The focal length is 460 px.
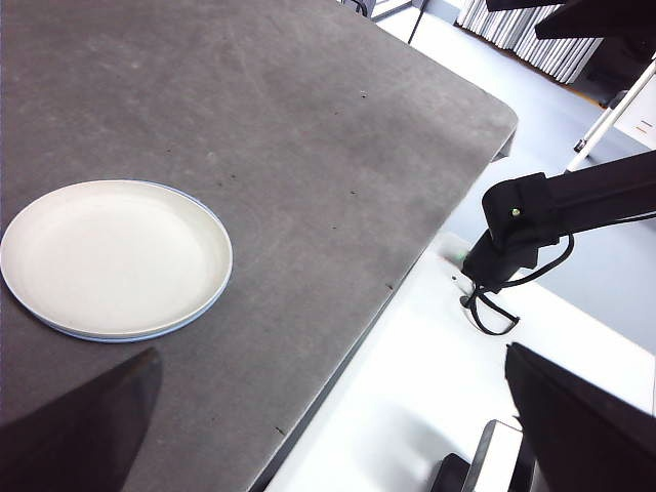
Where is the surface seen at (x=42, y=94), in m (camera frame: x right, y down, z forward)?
(-0.377, -0.195, 0.601)

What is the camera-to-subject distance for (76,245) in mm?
474

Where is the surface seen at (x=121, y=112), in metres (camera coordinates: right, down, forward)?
(-0.286, -0.179, 0.624)

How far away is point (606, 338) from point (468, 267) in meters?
0.206

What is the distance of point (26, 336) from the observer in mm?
406

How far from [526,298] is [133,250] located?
19.17 inches

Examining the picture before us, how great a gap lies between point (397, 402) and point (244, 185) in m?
0.326

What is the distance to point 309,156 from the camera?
2.243 feet

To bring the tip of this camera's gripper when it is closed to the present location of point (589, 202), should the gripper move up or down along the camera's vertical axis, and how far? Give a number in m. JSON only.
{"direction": "up", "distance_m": 0.077}

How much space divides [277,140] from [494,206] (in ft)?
1.066

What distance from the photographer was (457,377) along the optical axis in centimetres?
51.0

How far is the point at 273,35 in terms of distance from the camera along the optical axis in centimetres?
88.3

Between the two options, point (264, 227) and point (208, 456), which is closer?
point (208, 456)

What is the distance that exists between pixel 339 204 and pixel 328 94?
269mm

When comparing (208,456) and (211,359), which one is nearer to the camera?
(208,456)

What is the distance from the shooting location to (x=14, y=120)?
0.560 m

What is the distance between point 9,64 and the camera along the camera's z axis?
62.0cm

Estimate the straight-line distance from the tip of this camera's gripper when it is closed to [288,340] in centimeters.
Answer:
36.6

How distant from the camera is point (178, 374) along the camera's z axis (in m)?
0.423

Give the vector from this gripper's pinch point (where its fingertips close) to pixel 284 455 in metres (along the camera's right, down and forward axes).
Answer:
(-0.046, 0.153, 0.286)

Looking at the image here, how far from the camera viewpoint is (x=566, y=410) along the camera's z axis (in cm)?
9.2

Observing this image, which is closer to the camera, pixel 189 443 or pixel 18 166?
pixel 189 443

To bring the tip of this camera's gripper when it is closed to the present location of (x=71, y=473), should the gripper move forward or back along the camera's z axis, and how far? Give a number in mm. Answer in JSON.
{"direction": "back", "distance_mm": 37}

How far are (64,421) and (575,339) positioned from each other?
0.631 meters

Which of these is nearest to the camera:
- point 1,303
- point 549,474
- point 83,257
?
point 549,474

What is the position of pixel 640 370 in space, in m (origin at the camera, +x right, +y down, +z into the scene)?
(0.389, 0.159, 0.597)

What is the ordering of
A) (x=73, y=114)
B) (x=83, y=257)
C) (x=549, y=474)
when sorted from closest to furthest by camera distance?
(x=549, y=474) → (x=83, y=257) → (x=73, y=114)
